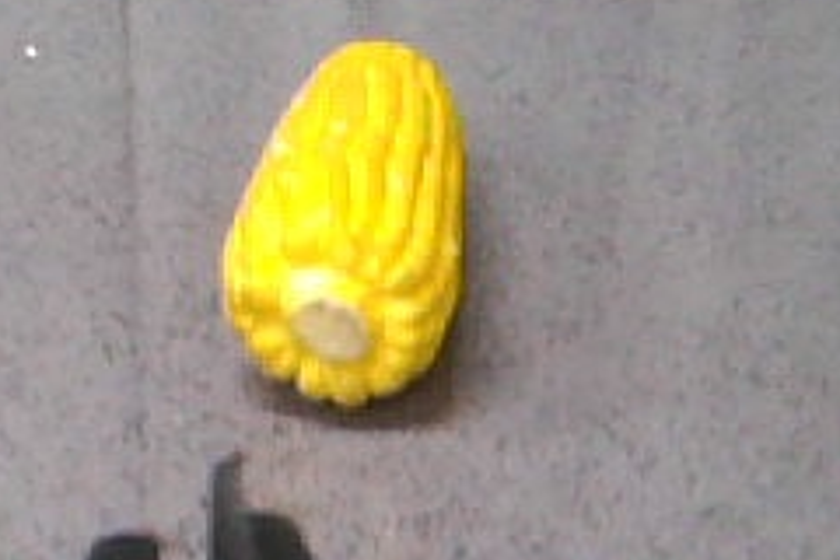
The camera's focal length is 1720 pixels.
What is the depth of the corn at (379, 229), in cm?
38.1
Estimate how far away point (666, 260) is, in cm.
44.3
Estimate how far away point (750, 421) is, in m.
0.37
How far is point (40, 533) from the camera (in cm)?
33.9
